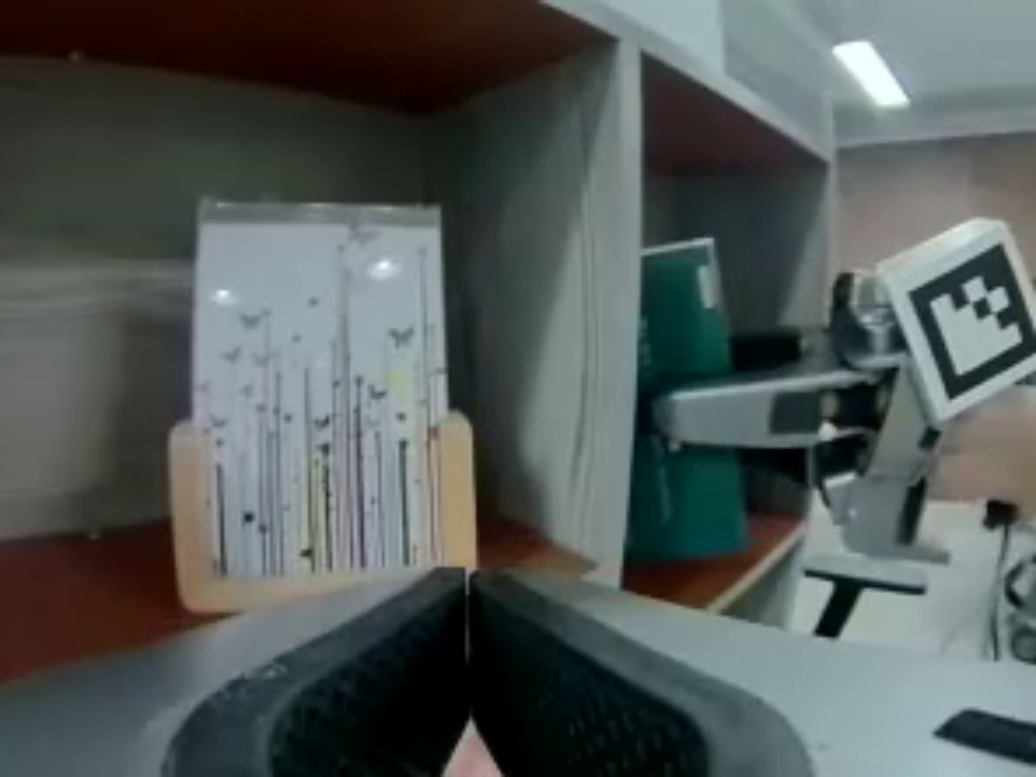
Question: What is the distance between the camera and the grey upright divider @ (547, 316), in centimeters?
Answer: 21.9 cm.

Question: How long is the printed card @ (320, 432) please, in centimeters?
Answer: 13.0 cm.

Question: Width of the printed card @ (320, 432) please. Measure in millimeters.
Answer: 89 mm.

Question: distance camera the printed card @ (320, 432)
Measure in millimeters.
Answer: 178 mm.

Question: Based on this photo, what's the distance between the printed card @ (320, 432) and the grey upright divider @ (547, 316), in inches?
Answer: 4.1 in.

